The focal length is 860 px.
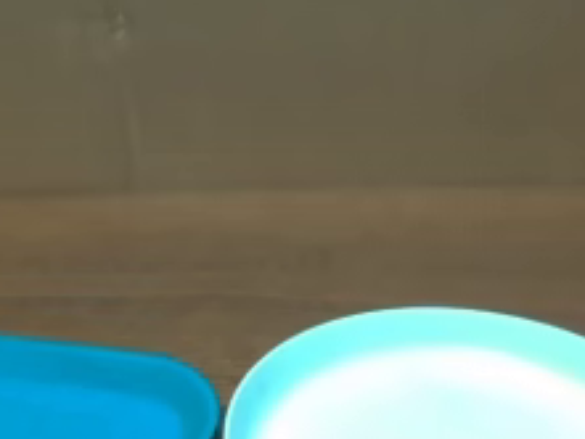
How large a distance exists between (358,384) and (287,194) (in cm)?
24.6

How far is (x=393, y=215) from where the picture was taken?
0.586 metres

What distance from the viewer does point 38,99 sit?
61.7 centimetres

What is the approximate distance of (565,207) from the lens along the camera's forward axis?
585 millimetres

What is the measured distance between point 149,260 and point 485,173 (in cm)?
24.2

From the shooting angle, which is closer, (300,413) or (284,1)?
(300,413)

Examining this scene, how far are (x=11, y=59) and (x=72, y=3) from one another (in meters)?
0.064

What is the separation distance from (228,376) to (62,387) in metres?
0.083

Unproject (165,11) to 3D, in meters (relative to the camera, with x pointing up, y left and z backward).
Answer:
(0.143, 0.088, -0.586)

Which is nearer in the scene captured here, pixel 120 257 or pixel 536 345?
pixel 536 345

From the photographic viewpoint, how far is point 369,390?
0.399 m

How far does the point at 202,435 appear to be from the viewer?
37.5cm

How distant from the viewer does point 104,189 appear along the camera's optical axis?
643 millimetres

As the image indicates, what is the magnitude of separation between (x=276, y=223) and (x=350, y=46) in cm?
12.9

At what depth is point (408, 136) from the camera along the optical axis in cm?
61.0

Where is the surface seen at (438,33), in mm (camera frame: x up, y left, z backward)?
(122, -92, -582)

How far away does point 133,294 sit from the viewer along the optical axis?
50.2cm

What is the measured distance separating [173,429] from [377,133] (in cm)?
29.5

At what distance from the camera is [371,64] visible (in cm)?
59.2

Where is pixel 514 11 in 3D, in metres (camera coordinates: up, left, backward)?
(0.132, -0.139, -0.573)

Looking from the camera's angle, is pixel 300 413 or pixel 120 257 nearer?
pixel 300 413
